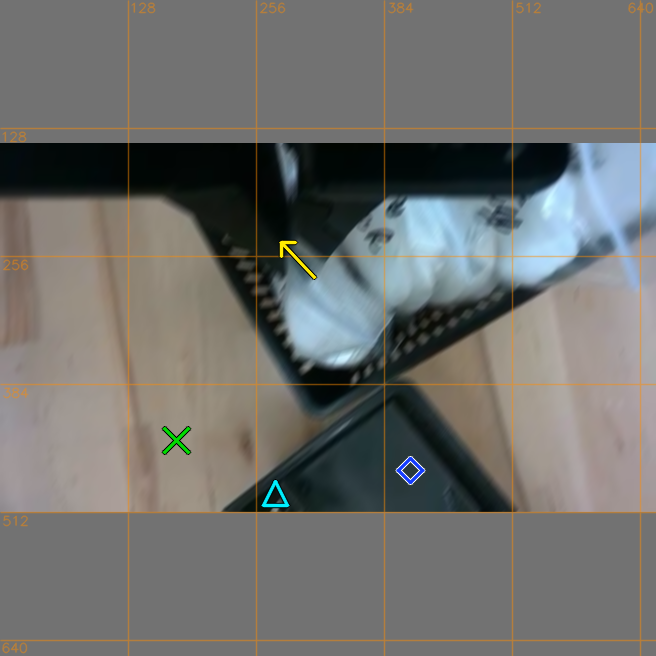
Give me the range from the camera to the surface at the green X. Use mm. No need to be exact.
The camera is 205 millimetres from the surface at the green X.

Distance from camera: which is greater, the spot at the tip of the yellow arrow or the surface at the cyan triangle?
I think the surface at the cyan triangle.

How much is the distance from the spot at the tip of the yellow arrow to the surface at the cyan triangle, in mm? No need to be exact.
Somewhere around 153 millimetres.

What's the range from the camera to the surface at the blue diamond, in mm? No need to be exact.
It's 181 millimetres away.

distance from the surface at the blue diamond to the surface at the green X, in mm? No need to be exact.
Around 141 millimetres.

